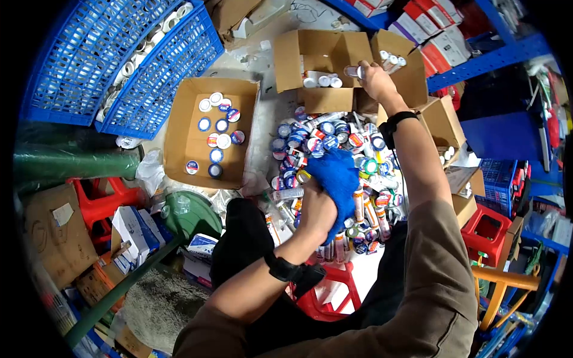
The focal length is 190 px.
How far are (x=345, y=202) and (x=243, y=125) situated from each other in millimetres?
714

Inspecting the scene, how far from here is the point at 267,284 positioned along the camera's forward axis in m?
0.259

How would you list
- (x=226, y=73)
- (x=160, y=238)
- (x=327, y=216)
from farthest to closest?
1. (x=226, y=73)
2. (x=160, y=238)
3. (x=327, y=216)

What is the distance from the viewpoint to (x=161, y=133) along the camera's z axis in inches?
33.88

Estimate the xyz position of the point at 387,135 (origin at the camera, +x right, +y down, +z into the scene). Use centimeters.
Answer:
(23.6, -10.1, 38.0)

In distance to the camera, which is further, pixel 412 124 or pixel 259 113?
pixel 259 113

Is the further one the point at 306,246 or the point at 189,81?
the point at 189,81

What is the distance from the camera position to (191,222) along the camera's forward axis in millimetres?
842

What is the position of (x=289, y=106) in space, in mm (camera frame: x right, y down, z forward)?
(14, -357, 861)

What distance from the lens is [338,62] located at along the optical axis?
2.599ft

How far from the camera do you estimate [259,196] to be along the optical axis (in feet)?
2.962

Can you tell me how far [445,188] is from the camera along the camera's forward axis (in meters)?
0.224

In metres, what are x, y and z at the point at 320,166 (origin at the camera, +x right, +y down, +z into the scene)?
(0.052, -0.019, 0.281)

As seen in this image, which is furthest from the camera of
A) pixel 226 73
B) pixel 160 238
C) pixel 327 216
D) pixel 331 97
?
pixel 226 73

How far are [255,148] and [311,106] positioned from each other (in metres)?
0.343

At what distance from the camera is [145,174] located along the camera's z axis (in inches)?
31.17

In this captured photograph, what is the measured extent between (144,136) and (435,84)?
167.1cm

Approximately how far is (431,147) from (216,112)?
891mm

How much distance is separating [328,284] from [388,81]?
110.1 cm

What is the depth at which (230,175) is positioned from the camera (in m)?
0.859

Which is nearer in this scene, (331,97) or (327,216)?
(327,216)

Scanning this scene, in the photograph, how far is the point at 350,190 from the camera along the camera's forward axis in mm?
285

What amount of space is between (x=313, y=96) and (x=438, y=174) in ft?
1.709
